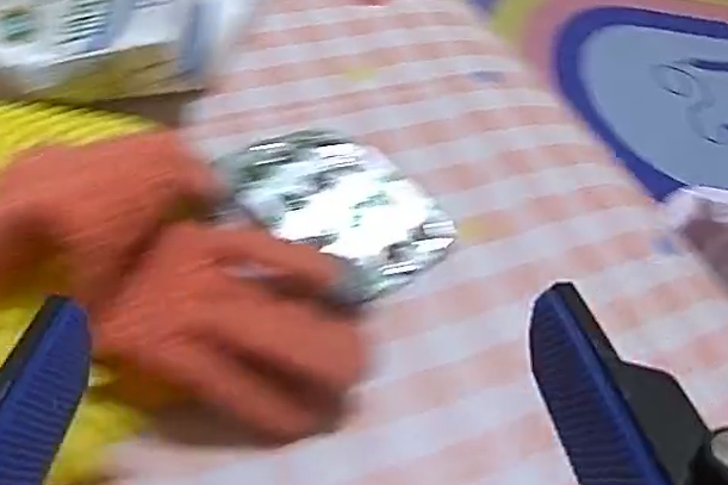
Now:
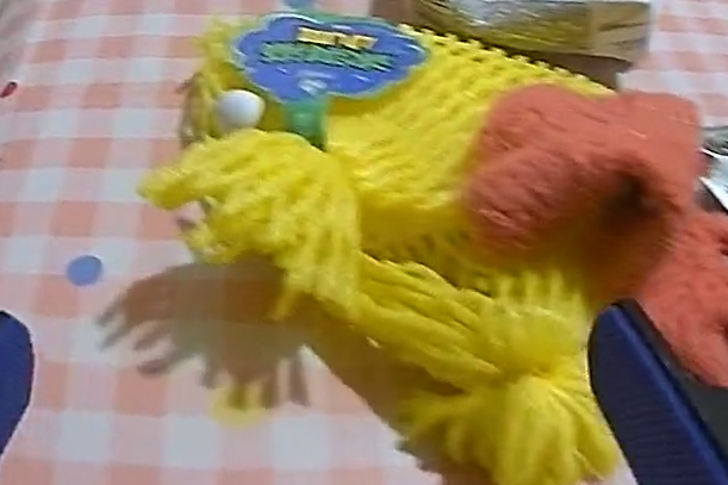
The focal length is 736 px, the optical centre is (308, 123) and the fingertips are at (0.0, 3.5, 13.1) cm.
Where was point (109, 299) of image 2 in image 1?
out of view
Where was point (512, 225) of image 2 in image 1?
out of view
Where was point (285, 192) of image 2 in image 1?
out of view
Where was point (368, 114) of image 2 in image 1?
out of view
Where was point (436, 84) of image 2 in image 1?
out of view
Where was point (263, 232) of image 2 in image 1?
out of view
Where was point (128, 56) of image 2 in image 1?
out of view
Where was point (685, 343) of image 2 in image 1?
[148, 357]
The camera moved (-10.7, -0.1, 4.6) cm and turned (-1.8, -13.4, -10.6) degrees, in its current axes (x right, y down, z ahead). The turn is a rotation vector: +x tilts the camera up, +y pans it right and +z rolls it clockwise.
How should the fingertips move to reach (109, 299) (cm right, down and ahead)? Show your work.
In image 1: out of view, so can't triangulate
Estimated depth ≈ 21.2 cm
Right of the camera ≈ -6.0 cm
Down from the camera ≈ 5.3 cm
From the fingertips = (right, down, depth) - fingertips = (-6.0, 5.3, 21.2) - (0.0, 3.5, 13.1) = (-6.0, 1.8, 8.1) cm
Would closing now pinch that exact spot? no
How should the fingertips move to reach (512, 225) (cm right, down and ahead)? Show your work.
In image 1: out of view, so can't triangulate
Estimated depth ≈ 17.5 cm
Right of the camera ≈ 5.0 cm
Down from the camera ≈ 2.5 cm
From the fingertips = (right, down, depth) - fingertips = (5.0, 2.5, 17.5) - (0.0, 3.5, 13.1) = (5.0, -1.0, 4.4) cm
Would closing now pinch that exact spot? no
